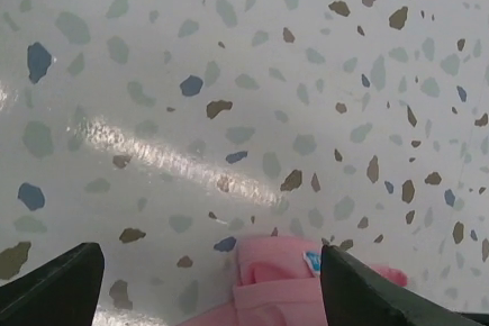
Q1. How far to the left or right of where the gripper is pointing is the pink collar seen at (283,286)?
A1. 3.7 cm right.

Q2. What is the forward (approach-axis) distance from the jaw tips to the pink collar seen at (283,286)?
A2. 4.4 cm.

